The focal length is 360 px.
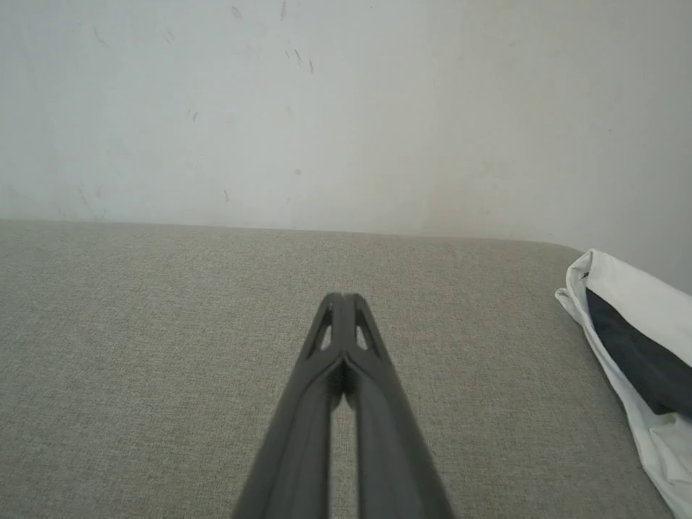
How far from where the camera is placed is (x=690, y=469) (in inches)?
8.48

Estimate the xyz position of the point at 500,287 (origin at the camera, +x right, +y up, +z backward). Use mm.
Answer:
(164, -30, -377)

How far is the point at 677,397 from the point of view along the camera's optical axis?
0.22 m

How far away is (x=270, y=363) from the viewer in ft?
0.86

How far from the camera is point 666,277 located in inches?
25.47

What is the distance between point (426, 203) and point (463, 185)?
0.07m

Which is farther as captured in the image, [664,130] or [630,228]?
[630,228]

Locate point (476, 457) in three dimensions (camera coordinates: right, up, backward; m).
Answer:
(0.080, -0.121, -0.216)

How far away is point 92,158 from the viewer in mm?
582

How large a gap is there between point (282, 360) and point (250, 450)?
0.07 m

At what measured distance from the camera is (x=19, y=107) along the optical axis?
54.2 cm

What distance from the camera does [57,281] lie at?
0.34 m

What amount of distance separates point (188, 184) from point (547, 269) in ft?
1.82

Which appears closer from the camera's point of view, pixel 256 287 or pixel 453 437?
pixel 453 437

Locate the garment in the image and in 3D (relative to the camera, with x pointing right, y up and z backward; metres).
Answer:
(671,339), at (0.257, -0.064, -0.272)

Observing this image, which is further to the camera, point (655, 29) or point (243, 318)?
point (655, 29)

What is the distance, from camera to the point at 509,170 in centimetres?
55.8

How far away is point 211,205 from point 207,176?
0.05 m
